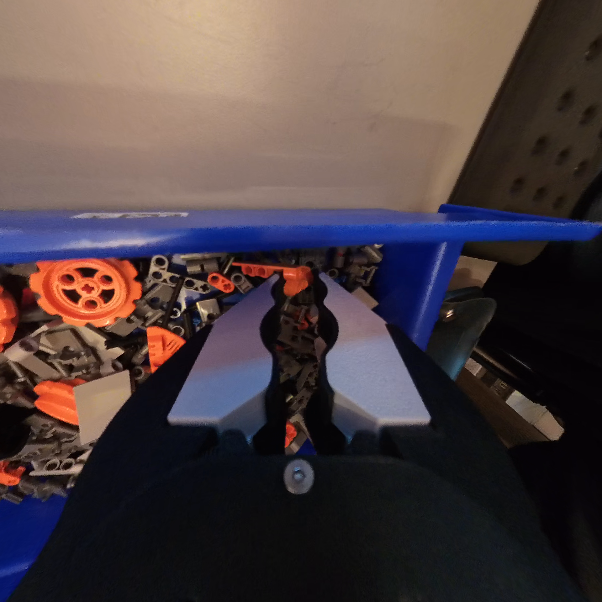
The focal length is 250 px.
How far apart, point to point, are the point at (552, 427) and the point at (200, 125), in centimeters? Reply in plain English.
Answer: In the real scene, the point at (552, 427) and the point at (200, 125) are separated by 108.5 centimeters, point to point.
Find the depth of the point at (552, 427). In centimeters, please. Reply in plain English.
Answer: Seen from the camera, the point at (552, 427) lies at a depth of 73.1 centimeters.
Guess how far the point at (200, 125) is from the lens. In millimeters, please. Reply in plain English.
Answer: The point at (200, 125) lies at roughly 117 millimeters from the camera.
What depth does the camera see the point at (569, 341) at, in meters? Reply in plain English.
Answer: The point at (569, 341) is at a depth of 0.196 meters.
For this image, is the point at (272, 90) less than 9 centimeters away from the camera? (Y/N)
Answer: N.
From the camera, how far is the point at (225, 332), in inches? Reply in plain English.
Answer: The point at (225, 332) appears at a camera distance of 3.6 inches.
